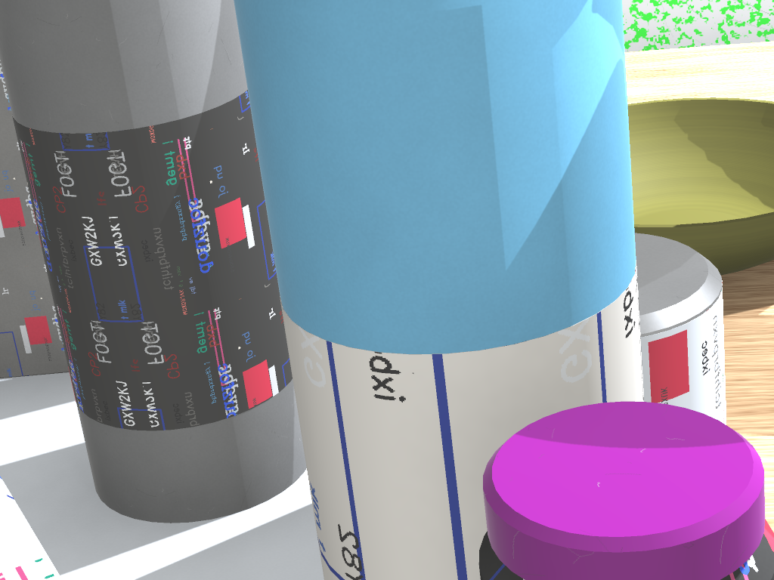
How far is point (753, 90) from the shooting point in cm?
98.0

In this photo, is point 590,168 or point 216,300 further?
point 216,300

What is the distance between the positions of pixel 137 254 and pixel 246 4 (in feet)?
0.71

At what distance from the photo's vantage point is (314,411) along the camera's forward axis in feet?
1.25

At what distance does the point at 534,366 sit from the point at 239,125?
226 mm

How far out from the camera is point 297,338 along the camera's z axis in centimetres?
37.7

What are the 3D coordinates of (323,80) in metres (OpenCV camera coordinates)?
(-0.013, -0.044, 0.333)

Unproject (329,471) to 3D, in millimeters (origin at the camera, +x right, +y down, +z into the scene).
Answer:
(-14, 44, 385)

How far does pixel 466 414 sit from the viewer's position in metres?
0.36

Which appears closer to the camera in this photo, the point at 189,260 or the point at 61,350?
the point at 189,260

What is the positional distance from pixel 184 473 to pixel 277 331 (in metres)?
0.06

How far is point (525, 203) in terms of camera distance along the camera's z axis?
0.34m

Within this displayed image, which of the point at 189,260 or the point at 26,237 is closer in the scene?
the point at 189,260

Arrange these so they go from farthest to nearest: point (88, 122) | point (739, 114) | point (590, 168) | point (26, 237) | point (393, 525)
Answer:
point (739, 114), point (26, 237), point (88, 122), point (393, 525), point (590, 168)

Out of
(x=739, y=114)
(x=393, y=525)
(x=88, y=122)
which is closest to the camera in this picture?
(x=393, y=525)

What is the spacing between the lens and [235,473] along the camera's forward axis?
589 millimetres

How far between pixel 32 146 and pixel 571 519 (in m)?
0.31

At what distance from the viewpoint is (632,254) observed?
1.231ft

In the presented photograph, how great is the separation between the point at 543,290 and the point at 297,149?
0.205 feet

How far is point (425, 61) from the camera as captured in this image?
324 mm

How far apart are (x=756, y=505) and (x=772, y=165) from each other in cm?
53.3

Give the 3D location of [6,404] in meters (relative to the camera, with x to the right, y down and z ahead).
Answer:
(-0.168, 0.051, 0.700)

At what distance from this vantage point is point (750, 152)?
2.681ft
